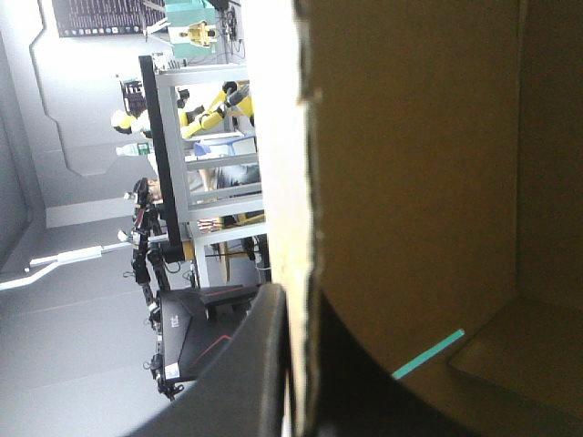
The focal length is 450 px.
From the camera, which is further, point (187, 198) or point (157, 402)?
point (157, 402)

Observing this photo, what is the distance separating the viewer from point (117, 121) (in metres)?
3.563

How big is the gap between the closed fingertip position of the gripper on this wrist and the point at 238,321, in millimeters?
1749

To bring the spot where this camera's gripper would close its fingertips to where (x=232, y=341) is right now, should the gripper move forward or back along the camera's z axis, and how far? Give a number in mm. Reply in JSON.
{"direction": "back", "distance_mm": 34}

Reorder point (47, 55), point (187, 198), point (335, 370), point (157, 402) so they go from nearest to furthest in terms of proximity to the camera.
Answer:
1. point (335, 370)
2. point (187, 198)
3. point (157, 402)
4. point (47, 55)

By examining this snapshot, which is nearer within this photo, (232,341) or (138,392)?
(232,341)

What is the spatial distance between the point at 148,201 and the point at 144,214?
1.114 feet

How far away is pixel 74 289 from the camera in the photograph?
14.991 ft

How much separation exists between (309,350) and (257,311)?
0.062 ft

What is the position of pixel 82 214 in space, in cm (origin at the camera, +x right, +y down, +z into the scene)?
(-277.2, 25.0, 611.3)

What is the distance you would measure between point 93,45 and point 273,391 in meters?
6.215

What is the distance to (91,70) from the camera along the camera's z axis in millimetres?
5599

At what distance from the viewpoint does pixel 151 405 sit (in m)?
3.094

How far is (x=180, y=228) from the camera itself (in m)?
2.191

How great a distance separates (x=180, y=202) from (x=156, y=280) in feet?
1.467

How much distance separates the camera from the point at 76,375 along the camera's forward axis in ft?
11.166

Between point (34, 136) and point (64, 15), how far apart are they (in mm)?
1535

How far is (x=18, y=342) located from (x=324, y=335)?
4.546m

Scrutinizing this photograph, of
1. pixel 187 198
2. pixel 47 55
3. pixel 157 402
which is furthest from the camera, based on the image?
pixel 47 55

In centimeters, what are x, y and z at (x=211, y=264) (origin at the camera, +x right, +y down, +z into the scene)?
(-39.7, 35.7, 233.8)

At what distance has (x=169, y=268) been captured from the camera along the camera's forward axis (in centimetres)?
242.5

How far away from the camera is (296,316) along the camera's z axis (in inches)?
3.73

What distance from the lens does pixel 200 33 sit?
3655 millimetres

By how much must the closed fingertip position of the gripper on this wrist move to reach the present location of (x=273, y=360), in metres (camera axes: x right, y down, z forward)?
(-0.004, -0.002, -0.040)

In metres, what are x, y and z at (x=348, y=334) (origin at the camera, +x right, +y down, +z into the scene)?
(0.012, 0.027, 0.088)

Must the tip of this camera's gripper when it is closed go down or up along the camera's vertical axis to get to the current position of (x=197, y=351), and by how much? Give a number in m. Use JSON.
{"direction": "down", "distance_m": 0.540}
